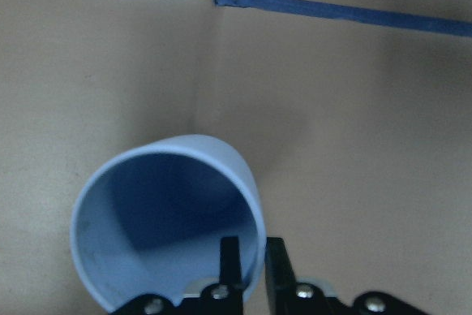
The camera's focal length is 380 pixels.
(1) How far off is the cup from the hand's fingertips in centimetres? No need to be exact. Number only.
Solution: 8
